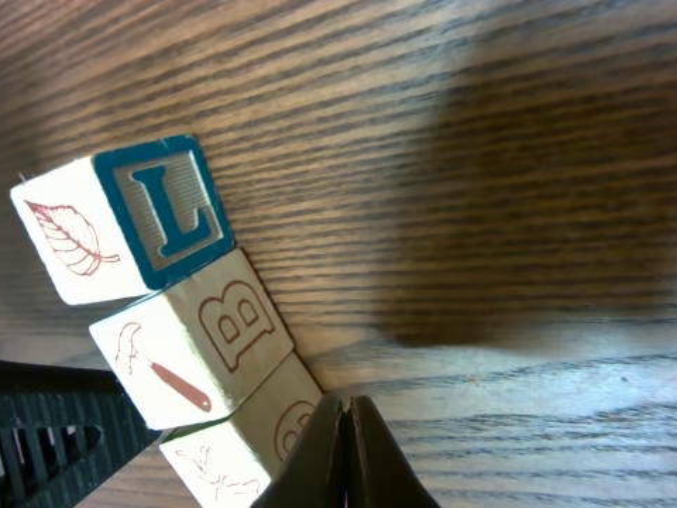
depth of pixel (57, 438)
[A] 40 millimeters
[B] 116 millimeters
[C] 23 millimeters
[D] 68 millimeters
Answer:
[B]
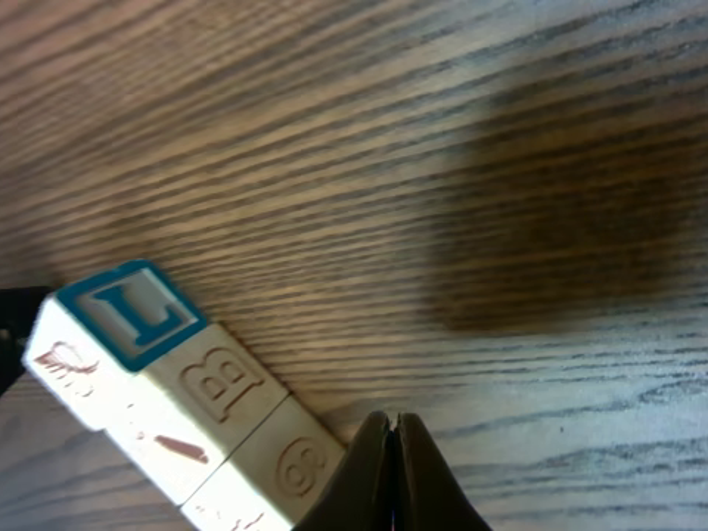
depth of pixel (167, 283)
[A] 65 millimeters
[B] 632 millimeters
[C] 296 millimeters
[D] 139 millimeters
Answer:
[D]
